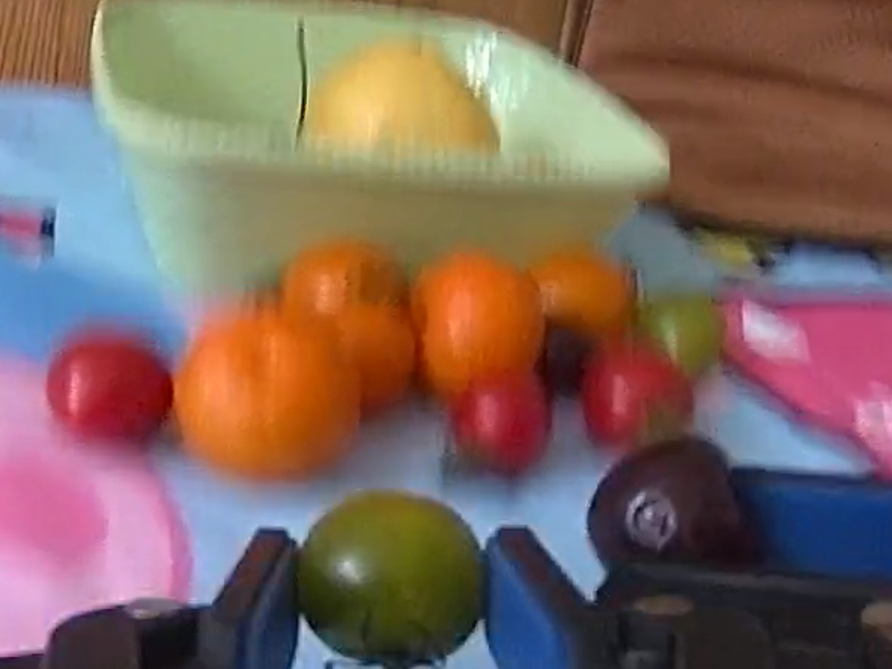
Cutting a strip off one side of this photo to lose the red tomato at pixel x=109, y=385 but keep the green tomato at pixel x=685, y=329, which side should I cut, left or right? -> Left
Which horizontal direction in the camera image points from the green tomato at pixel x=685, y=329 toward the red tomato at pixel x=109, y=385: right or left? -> Left
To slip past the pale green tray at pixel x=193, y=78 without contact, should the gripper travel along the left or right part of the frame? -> Right
